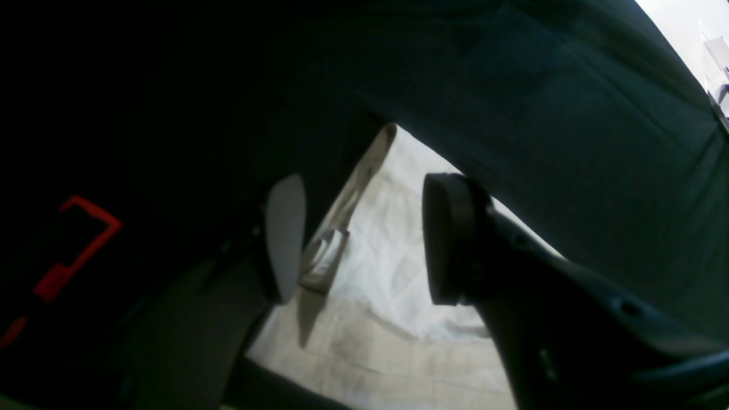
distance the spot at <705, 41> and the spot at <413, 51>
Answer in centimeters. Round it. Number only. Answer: 64
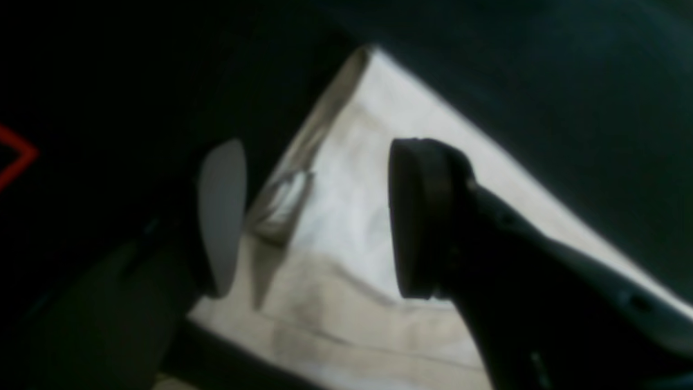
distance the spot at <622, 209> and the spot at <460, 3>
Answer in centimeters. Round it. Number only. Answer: 23
